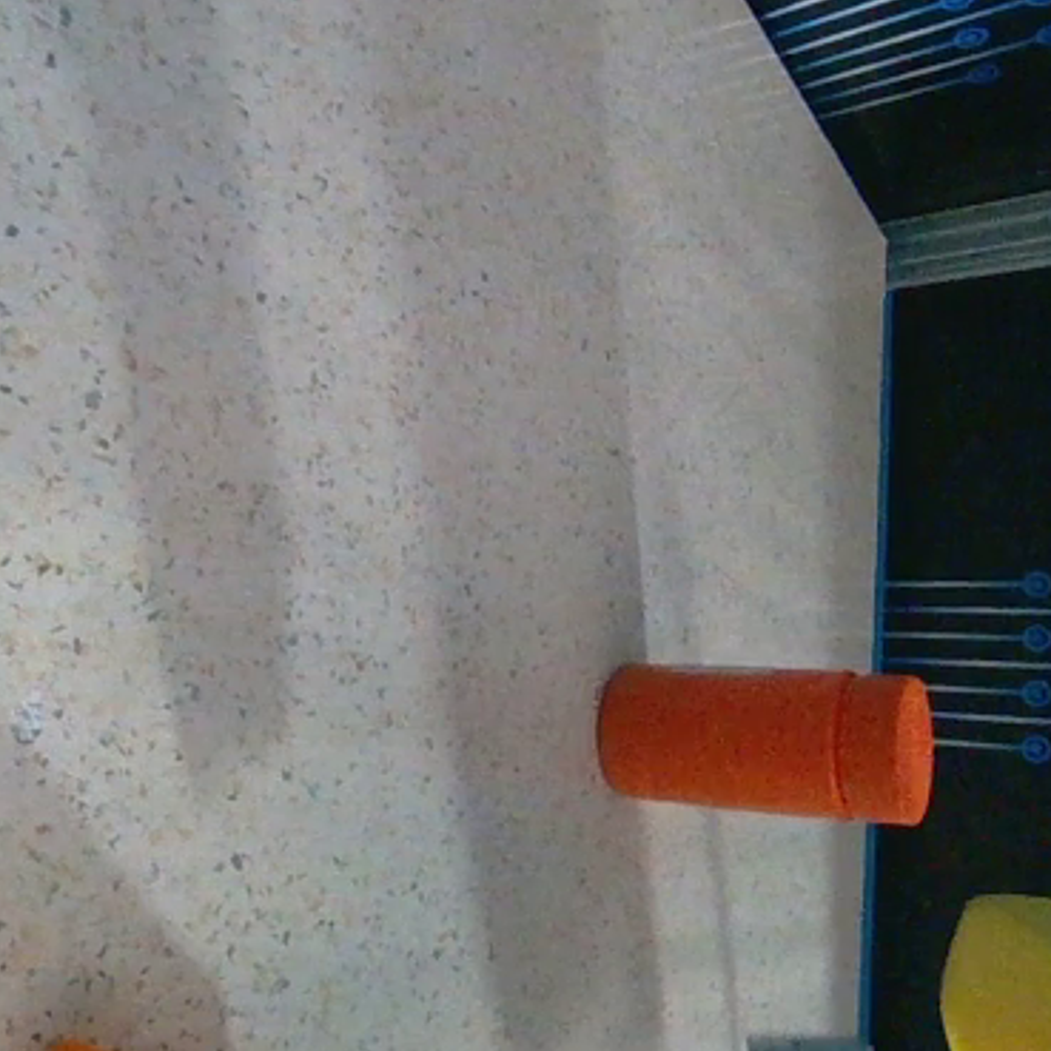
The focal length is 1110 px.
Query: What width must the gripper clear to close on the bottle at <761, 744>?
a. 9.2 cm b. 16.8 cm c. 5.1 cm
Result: c.
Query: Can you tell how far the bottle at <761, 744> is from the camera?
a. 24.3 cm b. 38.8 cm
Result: b.
